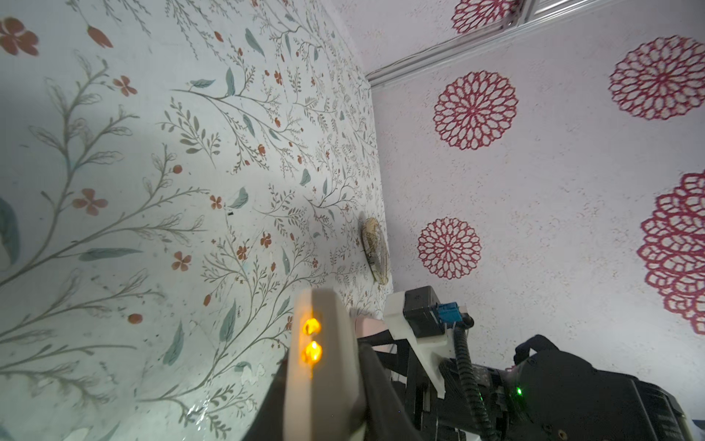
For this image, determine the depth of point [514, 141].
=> approximately 660 mm
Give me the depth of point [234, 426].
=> approximately 205 mm
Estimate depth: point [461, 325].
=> approximately 216 mm
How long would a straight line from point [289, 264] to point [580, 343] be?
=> approximately 760 mm
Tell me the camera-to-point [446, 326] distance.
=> approximately 217 mm
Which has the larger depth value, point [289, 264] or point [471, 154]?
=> point [471, 154]
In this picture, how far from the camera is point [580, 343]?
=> approximately 599 mm
